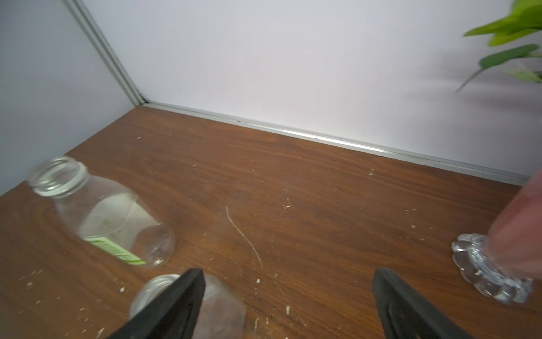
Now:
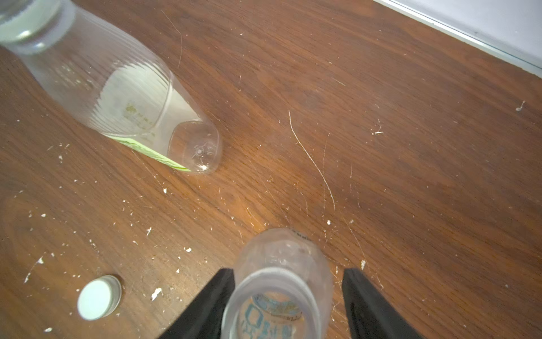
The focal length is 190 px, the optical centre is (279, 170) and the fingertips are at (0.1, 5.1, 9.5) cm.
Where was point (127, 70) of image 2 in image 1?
[108, 199]
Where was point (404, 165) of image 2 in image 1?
[308, 224]
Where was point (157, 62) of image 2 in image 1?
[128, 191]
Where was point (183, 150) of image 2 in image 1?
[143, 250]
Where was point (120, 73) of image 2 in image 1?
[103, 201]
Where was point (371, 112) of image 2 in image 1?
[282, 194]
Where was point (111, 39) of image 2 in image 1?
[102, 186]
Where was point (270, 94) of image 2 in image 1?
[213, 197]
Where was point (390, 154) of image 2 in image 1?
[298, 219]
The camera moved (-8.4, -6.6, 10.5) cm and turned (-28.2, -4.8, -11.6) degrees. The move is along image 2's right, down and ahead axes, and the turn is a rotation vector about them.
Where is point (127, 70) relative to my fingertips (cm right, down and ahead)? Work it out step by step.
Same point in image 1: (108, 199)
Lens distortion: small
With the camera's turn undone = (108, 199) rotated by (28.2, 4.8, 11.6) degrees = (128, 69)
Parallax in x = 128 - 127 = 1 px, too small to triangulate
Estimated depth ≈ 11.8 cm
Right of the camera ≈ -9.5 cm
Down from the camera ≈ -5.8 cm
From the fingertips = (right, down, depth) - fingertips = (-9.5, -5.8, 11.8) - (0.1, 5.1, 9.5) = (-9.6, -10.9, 2.3) cm
Would closing now pinch that exact spot? no
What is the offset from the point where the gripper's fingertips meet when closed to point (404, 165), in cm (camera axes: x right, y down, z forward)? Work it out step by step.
Same point in image 1: (308, 224)
Lens distortion: small
With the camera's turn undone = (308, 224) rotated by (28.2, 4.8, 11.6) degrees = (322, 136)
Parallax in x = 322 - 404 = -82 px
Pixels from centre = 322 - 279 = 43 px
Depth = (focal length · move right - pixels from centre · move ahead) / parallax = (190 · (-8.4) - 43 · 10.5) / (-82) = (-1596 - 451.5) / (-82) = -2047.5 / (-82) = 25.0 cm
Right of the camera ≈ 16.3 cm
Down from the camera ≈ -0.7 cm
From the fingertips = (right, down, depth) - fingertips = (16.3, -0.7, 25.0) - (0.1, 5.1, 9.5) = (16.2, -5.8, 15.5) cm
Would closing now pinch that exact spot? no
